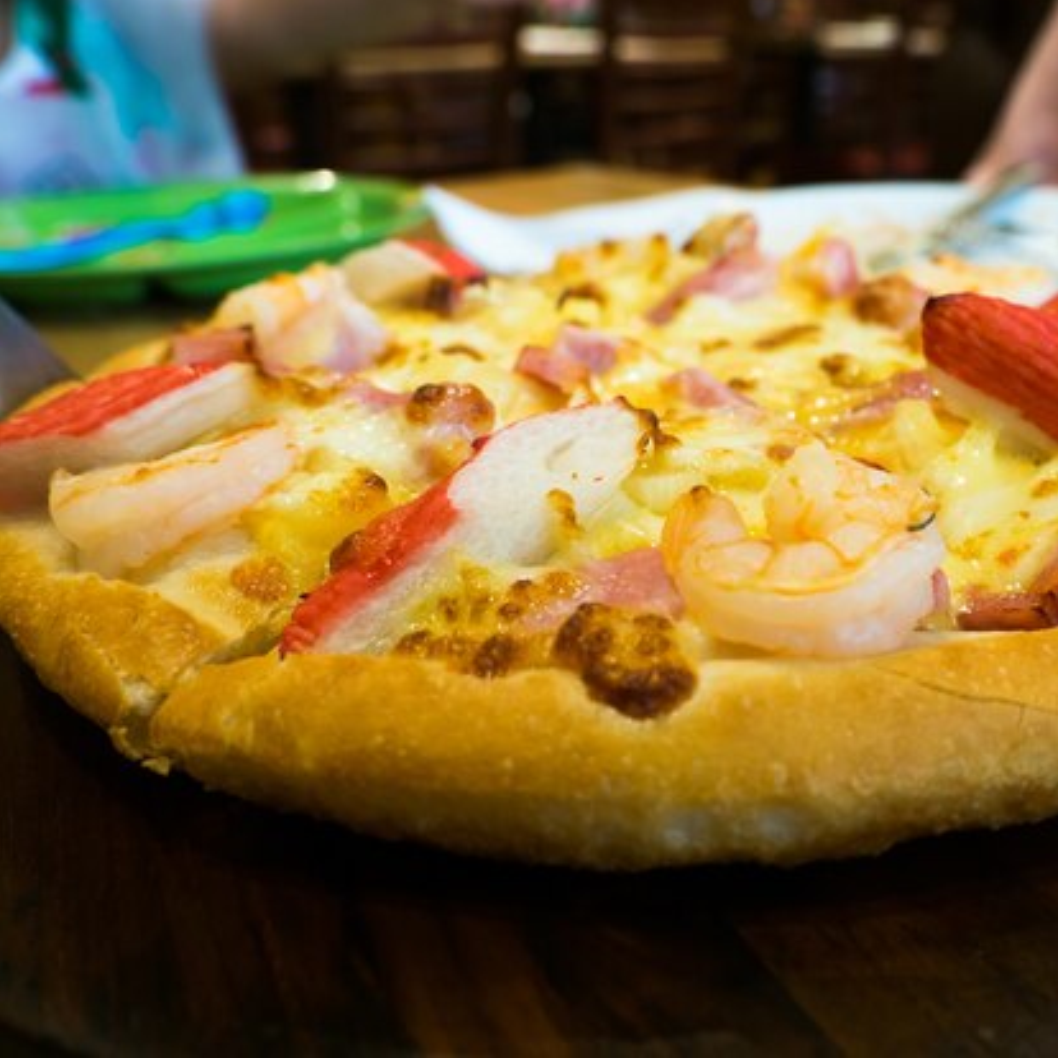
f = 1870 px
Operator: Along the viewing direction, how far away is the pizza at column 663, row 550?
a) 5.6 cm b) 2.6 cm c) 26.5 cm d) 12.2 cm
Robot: c
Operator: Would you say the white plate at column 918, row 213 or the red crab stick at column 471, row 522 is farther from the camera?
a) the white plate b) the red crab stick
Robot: a
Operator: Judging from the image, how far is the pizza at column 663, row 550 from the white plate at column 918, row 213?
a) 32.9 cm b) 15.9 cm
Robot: a
